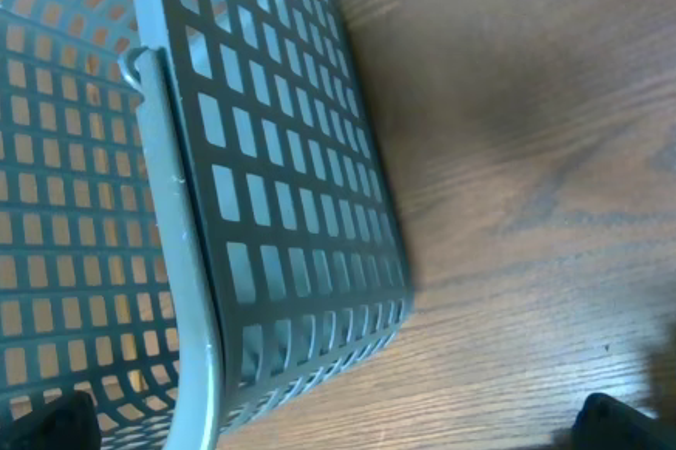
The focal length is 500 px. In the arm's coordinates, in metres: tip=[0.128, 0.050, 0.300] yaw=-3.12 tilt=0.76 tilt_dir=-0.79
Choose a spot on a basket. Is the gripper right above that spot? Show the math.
Basket: at (105, 255)
Where the gripper would land: (569, 319)
Gap right in the image ≈ -0.301 m
Gap up in the image ≈ 0.043 m
Image right, in the arm's axes = (cos(yaw), sin(yaw)) = (cos(-3.12), sin(-3.12)) = (-1.000, -0.022)
Image up, in the arm's axes = (-sin(yaw), cos(yaw)) = (0.022, -1.000)
Move = gap right × image right + gap up × image up = -0.301 × (-1.000, -0.022) + 0.043 × (0.022, -1.000) = (0.302, -0.036) m
New position = tip + move = (0.128, 0.050) + (0.302, -0.036) = (0.430, 0.014) m
Distance to move = √(0.302² + (-0.036)²) = 0.304 m
Lined up (within 0.02 m)? 0.304 ≥ 0.02, so no
